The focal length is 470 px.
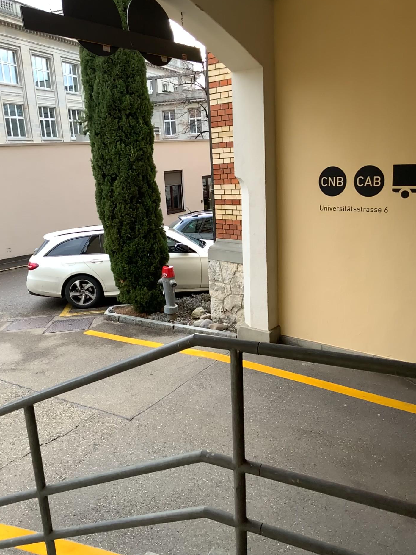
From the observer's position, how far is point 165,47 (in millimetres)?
4246

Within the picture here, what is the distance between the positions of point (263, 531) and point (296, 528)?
1.70 metres

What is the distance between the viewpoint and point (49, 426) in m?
4.60

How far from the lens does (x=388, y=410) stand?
4.48 meters

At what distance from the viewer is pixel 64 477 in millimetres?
3857

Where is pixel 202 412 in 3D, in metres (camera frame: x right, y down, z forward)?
(-0.05, 1.30, 4.56)

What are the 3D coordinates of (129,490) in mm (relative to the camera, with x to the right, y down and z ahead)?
(-592, 1605, 3581)

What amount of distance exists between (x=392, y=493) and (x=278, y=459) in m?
0.87

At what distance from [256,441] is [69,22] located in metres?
3.67

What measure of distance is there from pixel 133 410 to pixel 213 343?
345cm

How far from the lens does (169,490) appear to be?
11.5 feet

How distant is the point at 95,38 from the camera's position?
3681 mm

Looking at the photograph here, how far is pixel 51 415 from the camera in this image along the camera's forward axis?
4840 millimetres

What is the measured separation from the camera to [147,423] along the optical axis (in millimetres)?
4468

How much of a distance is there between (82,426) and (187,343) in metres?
3.28

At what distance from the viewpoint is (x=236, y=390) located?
160 cm

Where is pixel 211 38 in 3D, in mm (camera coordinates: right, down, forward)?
(38, -2365, 4642)

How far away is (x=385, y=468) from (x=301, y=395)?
4.19ft
